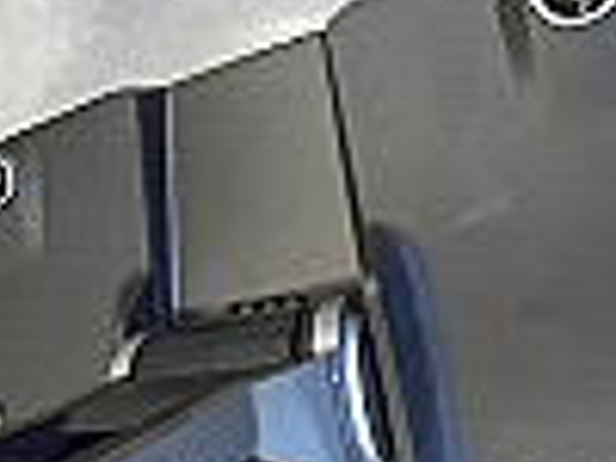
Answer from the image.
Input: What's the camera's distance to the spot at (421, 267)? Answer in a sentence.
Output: Relative to the camera, the spot at (421, 267) sits at a depth of 0.401 m.
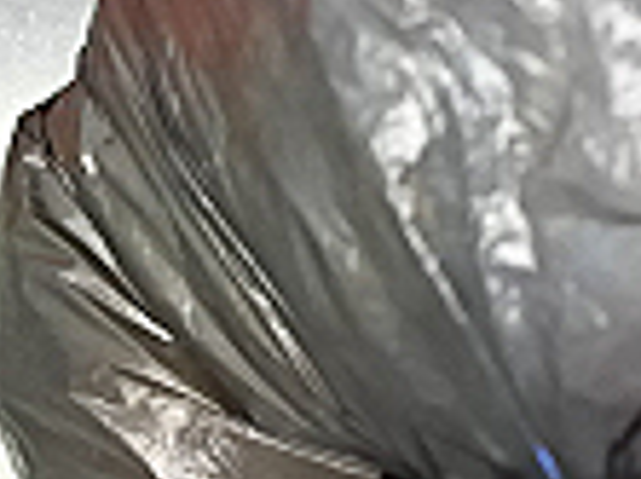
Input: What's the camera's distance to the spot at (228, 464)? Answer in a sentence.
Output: Relative to the camera, the spot at (228, 464) sits at a depth of 0.150 m.
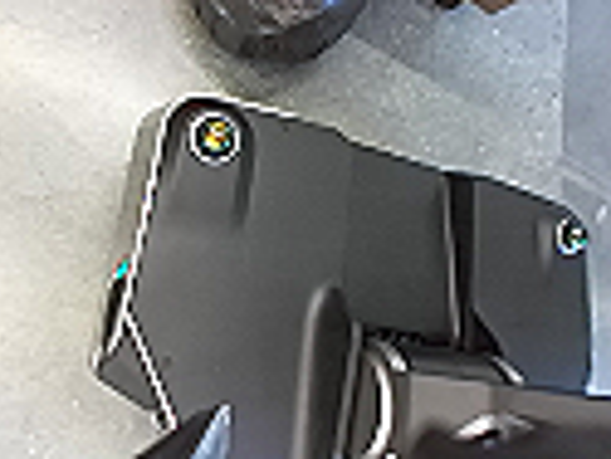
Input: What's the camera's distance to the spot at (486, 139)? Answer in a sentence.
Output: Relative to the camera, the spot at (486, 139) sits at a depth of 1.044 m.
